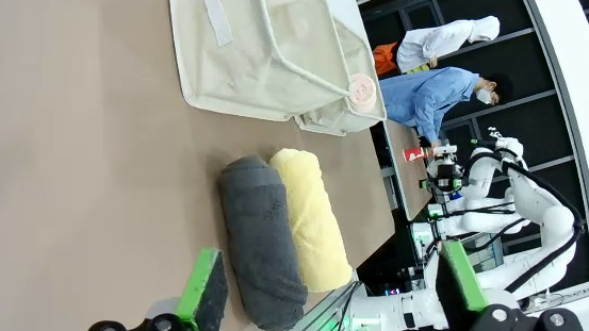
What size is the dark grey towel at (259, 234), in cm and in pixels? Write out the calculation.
True span: about 20.8 cm
Endpoints: (243, 158), (279, 330)
Span in the image = sqrt((279 - 243)^2 + (330 - 158)^2) = 176 px
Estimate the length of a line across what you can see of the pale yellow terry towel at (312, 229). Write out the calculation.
True span: about 21.9 cm
Endpoints: (288, 149), (331, 289)
Span in the image = sqrt((331 - 288)^2 + (289 - 149)^2) = 146 px
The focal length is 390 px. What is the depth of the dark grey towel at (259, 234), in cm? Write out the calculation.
Distance from the camera = focal length * true span / span in the image = 390 * 20.8 / 176 = 46.1 cm
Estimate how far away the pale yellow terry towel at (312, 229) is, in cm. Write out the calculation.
Distance from the camera = focal length * true span / span in the image = 390 * 21.9 / 146 = 58.5 cm
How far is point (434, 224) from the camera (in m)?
2.161
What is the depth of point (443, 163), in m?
1.229
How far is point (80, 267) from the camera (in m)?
0.260
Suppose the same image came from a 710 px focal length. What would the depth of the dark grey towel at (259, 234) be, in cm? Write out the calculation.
Distance from the camera = focal length * true span / span in the image = 710 * 20.8 / 176 = 83.9 cm
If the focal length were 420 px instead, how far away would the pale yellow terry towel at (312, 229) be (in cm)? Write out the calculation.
Distance from the camera = focal length * true span / span in the image = 420 * 21.9 / 146 = 63.0 cm
